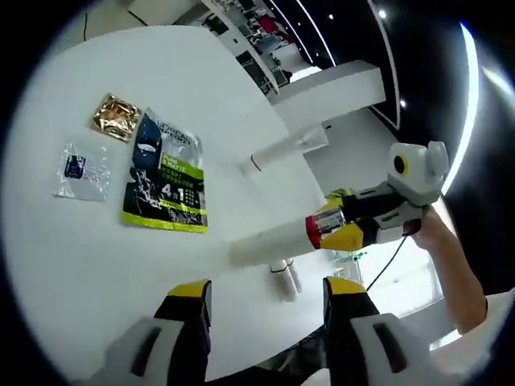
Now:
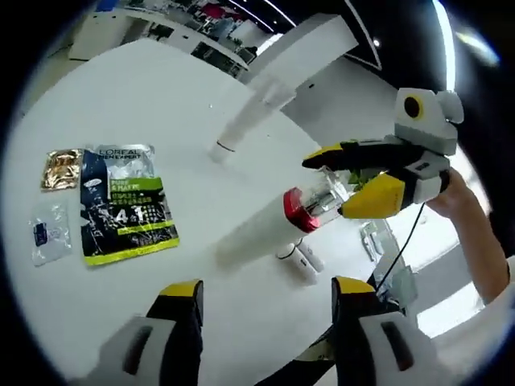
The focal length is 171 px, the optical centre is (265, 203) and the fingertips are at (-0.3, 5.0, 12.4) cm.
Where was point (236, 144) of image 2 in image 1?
[266, 166]
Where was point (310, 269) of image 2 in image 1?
[293, 287]
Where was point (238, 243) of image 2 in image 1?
[256, 246]
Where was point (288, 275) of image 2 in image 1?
[275, 288]
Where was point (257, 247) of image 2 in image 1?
[267, 254]
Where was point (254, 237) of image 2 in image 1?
[275, 243]
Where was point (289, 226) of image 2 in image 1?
[307, 242]
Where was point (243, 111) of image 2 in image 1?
[281, 142]
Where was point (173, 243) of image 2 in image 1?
[202, 229]
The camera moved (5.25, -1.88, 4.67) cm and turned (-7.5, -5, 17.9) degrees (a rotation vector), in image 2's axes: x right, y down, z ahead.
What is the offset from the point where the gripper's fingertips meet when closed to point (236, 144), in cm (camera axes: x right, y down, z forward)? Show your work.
Same point in image 1: (266, 166)
Lens distortion: small
Corrected for the turn = (266, 166) rotated by (7.5, 5, -17.9) degrees = (266, 141)
Disparity in x = 266 - 236 = 30 px
Pixels from centre = 266 - 265 = 1 px
Depth = (focal length * move right - pixels from centre * move ahead) / disparity = (171 * 5.25 - 1 * 4.67) / 30 = (897.75 - 4.67) / 30 = 893.08 / 30 = 29.8 cm
Right of the camera ~ -5.2 cm
Down from the camera ~ -11.0 cm
From the fingertips = (right, down, depth) - fingertips = (-5.2, -11.0, 29.8) - (-0.3, 5.0, 12.4) = (-4.9, -16.0, 17.4) cm
Between the fingers? no
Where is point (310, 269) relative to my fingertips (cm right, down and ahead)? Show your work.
Same point in image 1: (293, 287)
Lens distortion: too large to triangulate
Estimated depth ~ 28.3 cm
Right of the camera ~ 8.1 cm
Down from the camera ~ 11.8 cm
From the fingertips = (right, down, depth) - fingertips = (8.1, 11.8, 28.3) - (-0.3, 5.0, 12.4) = (8.4, 6.8, 15.9) cm
Between the fingers? no
